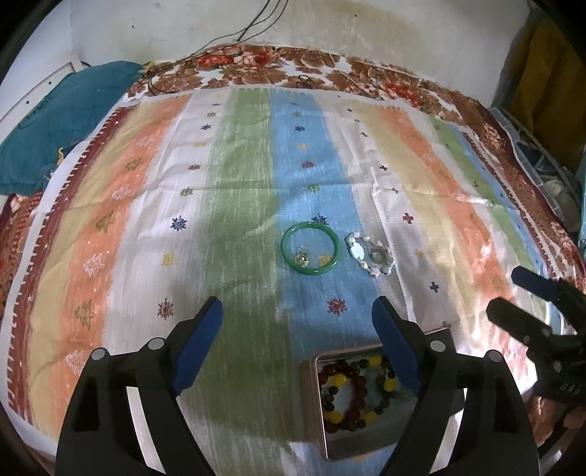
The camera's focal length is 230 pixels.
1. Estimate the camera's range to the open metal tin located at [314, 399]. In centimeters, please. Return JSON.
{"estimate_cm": 13}
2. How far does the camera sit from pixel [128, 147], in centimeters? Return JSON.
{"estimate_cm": 34}
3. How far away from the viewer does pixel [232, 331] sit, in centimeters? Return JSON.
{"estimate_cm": 20}
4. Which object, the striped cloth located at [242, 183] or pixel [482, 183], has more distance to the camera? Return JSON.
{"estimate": "pixel [482, 183]"}
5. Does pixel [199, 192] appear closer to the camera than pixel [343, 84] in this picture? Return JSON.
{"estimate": true}
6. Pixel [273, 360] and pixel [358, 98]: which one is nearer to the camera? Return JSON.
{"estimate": "pixel [273, 360]"}
